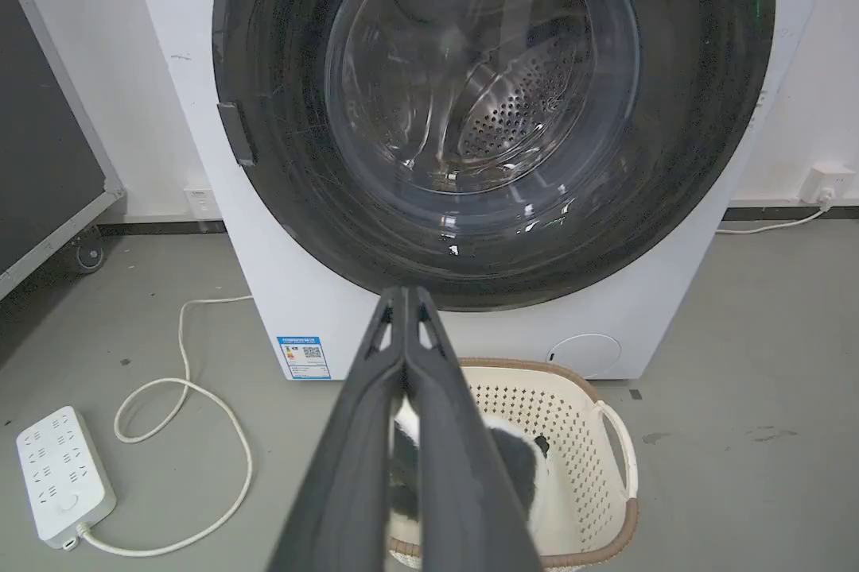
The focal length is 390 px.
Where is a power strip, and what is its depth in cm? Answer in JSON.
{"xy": [71, 493], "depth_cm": 54.4}
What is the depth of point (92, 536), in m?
0.518
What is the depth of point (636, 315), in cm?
54.9
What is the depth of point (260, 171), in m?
0.400
